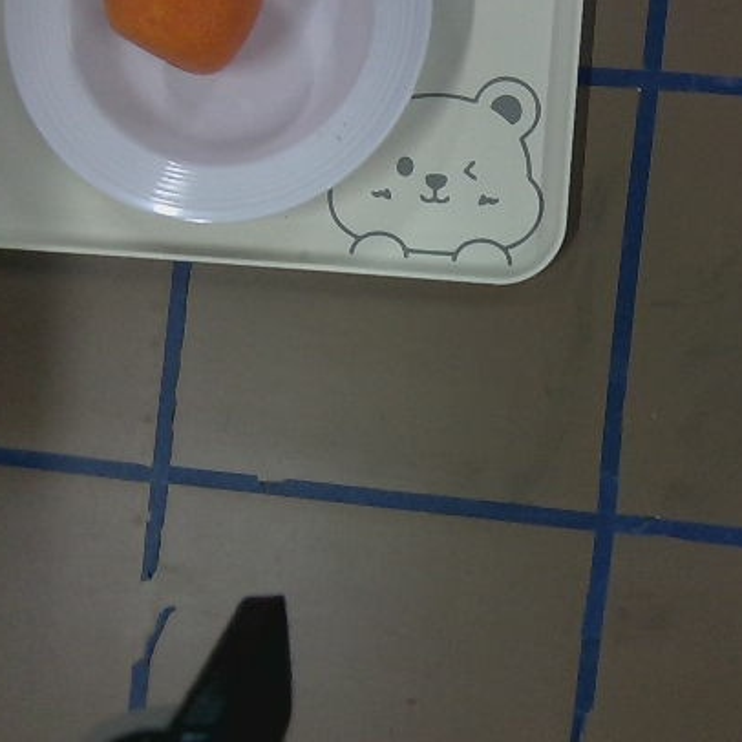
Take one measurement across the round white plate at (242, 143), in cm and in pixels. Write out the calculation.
Real span: about 22.8 cm
Opposite edges: (8, 42), (426, 42)
Span in the image = 426 - 8 = 418 px
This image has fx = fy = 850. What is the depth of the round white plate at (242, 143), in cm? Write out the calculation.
Distance = focal length * real span / span in the image = 850 * 22.8 / 418 = 46.4 cm
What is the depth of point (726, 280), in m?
0.449
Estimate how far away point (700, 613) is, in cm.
45.0
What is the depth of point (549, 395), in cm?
45.5
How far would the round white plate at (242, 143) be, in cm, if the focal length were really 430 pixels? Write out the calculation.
Distance = focal length * real span / span in the image = 430 * 22.8 / 418 = 23.5 cm
